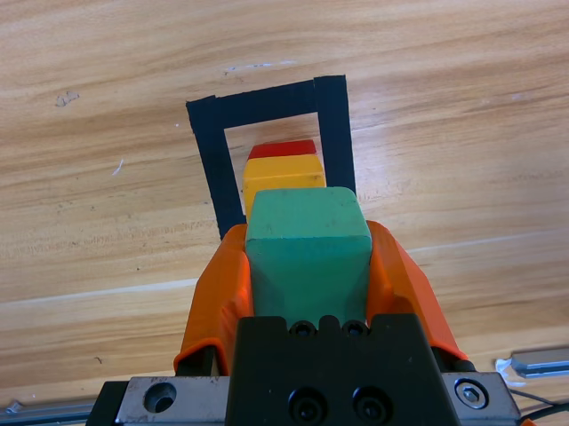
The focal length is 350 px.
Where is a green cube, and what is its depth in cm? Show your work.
Pixel: (308, 242)
Edge pixels: (249, 259), (371, 255)
Apparent size = √((371 − 249)² + (259 − 255)²) = 122 px
Physical size ≈ 4.0 cm
Distance from the camera = focal length × physical size ÷ apparent size = 350 × 4.0 ÷ 122 = 11.5 cm
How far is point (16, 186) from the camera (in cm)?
25.0
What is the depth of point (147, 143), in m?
0.236
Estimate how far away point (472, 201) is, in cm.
24.7
